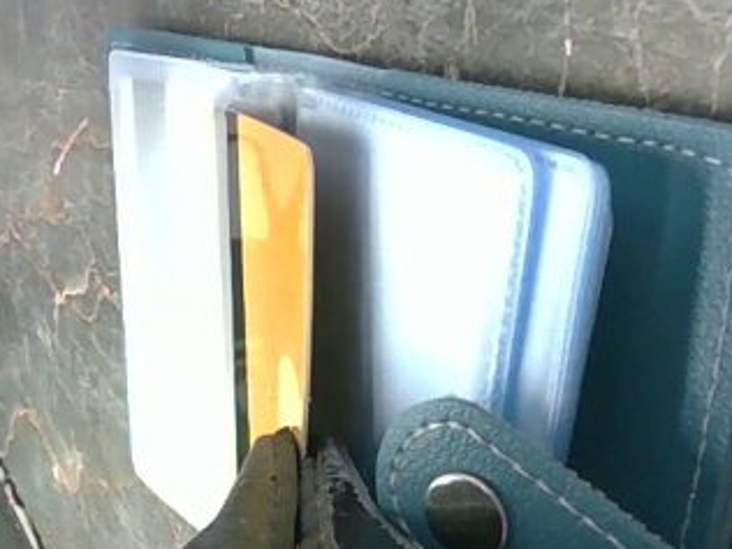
Input: Is the camera closer to pixel (45, 376) than to pixel (601, 181)? True or false?
Output: false
Input: please estimate depth for pixel (276, 323)
[centimeters] No need to be exact. Reply in plain English.
Output: The estimated depth of pixel (276, 323) from the camera is 15 cm.
Input: I need the actual distance from pixel (45, 376) to pixel (566, 225), not the on-screen one. [centimeters] No need to be exact. Reply in plain English.
Output: The real-world distance between pixel (45, 376) and pixel (566, 225) is approximately 25 cm.
Input: closer to camera: pixel (68, 378) or pixel (267, 478)? Reply in plain English.
Output: Of the two, pixel (68, 378) and pixel (267, 478), the one nearest the camera is pixel (267, 478).
Input: Estimate depth: pixel (533, 260). [centimeters] No need to be exact. Reply in plain English.
Output: Relative to the camera, pixel (533, 260) sits at a depth of 11 cm.
Input: Are the camera and pixel (566, 225) separated by more than 5 cm? True or false?
Output: true
Input: what's the real distance pixel (601, 181) to pixel (533, 260)
[centimeters] No need to be exact. Reply in plain English.
Output: The actual distance between pixel (601, 181) and pixel (533, 260) is close to 1 cm.
